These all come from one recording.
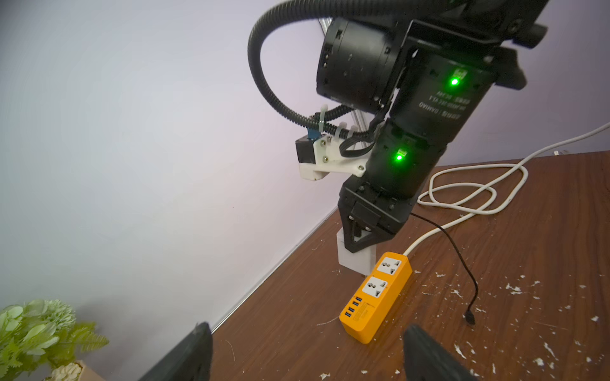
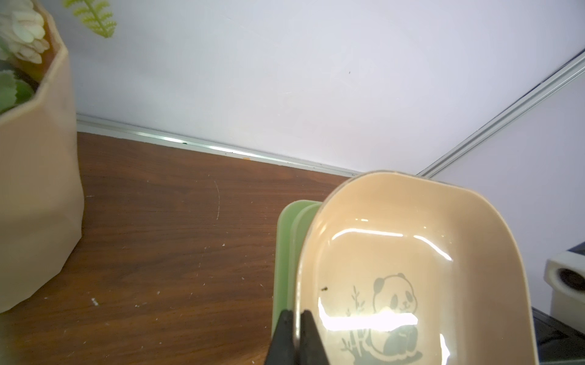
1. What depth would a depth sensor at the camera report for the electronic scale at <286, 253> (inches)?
Around 4.3 in.
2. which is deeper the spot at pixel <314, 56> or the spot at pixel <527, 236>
The spot at pixel <527, 236>.
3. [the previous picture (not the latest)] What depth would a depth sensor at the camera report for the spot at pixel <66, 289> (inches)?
Around 15.4 in.
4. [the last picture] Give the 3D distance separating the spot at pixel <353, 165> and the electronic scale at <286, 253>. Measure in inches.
Around 20.5 in.
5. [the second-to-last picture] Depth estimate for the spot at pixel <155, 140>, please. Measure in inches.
Around 17.7 in.
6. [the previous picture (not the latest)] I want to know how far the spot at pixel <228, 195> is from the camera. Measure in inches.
Around 21.3 in.
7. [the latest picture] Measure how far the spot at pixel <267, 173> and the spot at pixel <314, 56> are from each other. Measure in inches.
Around 8.2 in.
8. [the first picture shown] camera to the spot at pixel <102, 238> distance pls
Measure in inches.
Around 16.3 in.
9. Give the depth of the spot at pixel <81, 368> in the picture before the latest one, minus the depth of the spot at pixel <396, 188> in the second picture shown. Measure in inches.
6.6 in.
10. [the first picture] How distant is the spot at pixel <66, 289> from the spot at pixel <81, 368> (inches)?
Around 6.8 in.
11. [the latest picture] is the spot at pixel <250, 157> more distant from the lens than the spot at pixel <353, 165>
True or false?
False.
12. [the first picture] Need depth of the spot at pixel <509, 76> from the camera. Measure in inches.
Around 5.4 in.
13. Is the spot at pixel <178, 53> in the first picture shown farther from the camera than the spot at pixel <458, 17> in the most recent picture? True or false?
True.
